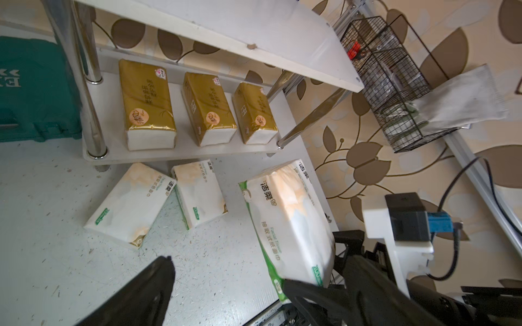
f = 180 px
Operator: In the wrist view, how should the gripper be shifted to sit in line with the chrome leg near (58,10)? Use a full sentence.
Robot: The lateral and vertical move bringing the gripper in line with the chrome leg near (58,10) is 6.3 inches left and 4.9 inches up.
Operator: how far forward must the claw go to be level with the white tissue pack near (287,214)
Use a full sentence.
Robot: Depth-wise, along the approach, the white tissue pack near (287,214) lies in front of the fingers by 3.2 inches.
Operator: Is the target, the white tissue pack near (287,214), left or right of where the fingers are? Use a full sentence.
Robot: With the gripper as reference, the white tissue pack near (287,214) sits to the right.
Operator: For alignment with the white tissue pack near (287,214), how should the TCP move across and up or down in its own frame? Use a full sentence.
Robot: To center the white tissue pack near (287,214) on the tool axis, the gripper moves 1.1 inches right and 1.6 inches down.
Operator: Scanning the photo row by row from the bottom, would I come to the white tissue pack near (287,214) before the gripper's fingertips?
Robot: No.
